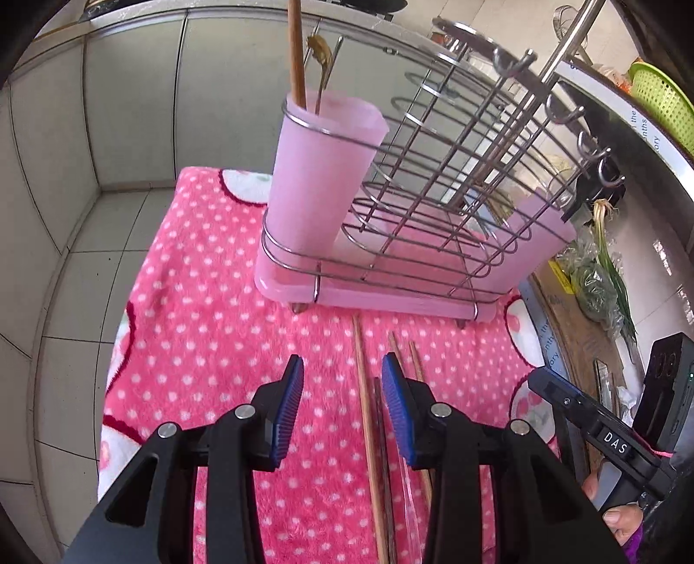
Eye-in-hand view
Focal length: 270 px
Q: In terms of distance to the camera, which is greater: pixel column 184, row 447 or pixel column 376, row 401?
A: Pixel column 376, row 401
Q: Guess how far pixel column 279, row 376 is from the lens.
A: 7.9 inches
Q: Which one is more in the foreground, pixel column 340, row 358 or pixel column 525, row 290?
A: Pixel column 340, row 358
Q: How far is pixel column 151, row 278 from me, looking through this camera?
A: 7.6 inches
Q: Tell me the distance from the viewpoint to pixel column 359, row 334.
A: 9.6 inches
